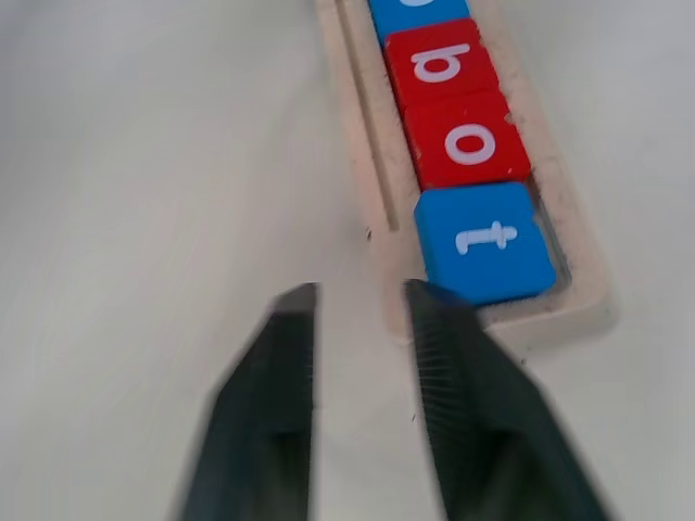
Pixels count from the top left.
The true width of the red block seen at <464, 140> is 3.0 centimeters.
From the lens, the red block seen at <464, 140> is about 11.9 centimeters away.
